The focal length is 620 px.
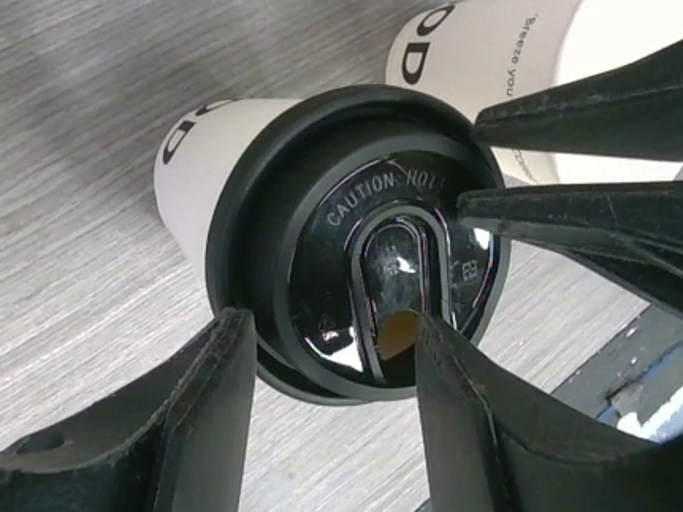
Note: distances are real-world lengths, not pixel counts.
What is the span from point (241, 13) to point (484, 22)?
9.4cm

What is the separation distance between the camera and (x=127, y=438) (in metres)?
0.073

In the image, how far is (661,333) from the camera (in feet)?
1.590

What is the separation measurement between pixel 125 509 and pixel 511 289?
0.339 m

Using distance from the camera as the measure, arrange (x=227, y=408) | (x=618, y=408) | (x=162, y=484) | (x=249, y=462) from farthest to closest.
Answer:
(x=618, y=408), (x=249, y=462), (x=227, y=408), (x=162, y=484)

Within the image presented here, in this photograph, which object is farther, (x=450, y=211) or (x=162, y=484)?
(x=450, y=211)

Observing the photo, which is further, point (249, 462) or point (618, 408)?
point (618, 408)

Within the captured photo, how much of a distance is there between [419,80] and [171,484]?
216mm

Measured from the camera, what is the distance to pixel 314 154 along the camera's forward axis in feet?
0.480

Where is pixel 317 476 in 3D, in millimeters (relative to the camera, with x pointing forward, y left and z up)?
(339, 13, -119)

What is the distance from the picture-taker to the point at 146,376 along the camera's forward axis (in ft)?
0.329

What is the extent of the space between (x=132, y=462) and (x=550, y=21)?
0.609 ft

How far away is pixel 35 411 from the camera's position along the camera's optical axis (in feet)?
0.814

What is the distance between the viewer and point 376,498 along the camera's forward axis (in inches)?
14.54

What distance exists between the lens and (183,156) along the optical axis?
20.9 cm

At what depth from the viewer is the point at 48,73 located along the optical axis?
215mm

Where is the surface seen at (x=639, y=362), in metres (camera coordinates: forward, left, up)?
(0.480, -0.231, -0.082)

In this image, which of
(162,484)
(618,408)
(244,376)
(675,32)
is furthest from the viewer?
(618,408)

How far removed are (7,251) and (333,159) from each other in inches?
5.75

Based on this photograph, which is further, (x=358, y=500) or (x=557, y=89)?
(x=358, y=500)

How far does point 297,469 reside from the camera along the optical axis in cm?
33.0

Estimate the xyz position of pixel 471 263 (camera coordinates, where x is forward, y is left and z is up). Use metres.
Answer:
(0.171, -0.036, -0.002)

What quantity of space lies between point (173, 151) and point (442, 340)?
13.8 centimetres
